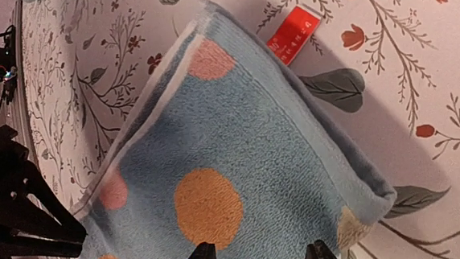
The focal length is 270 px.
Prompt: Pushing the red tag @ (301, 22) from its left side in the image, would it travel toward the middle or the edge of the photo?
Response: the edge

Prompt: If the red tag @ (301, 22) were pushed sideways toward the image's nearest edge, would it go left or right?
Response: right

